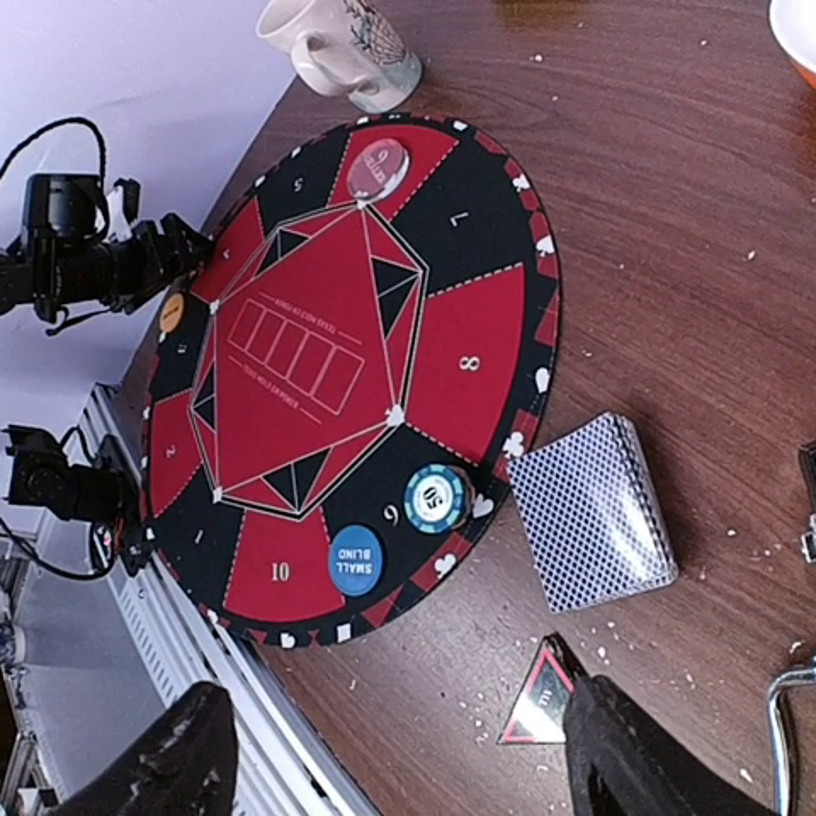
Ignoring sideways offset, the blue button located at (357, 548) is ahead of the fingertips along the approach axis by 247 millimetres.
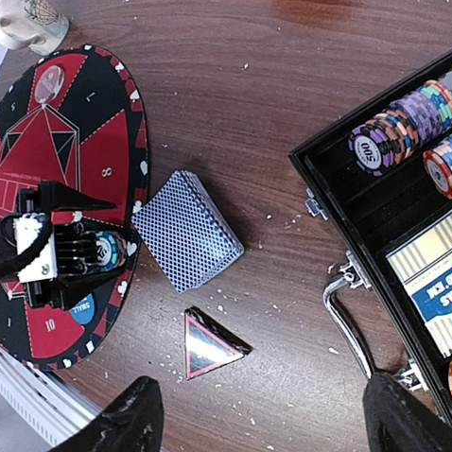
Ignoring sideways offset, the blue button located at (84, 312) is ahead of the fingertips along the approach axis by 188 millimetres.
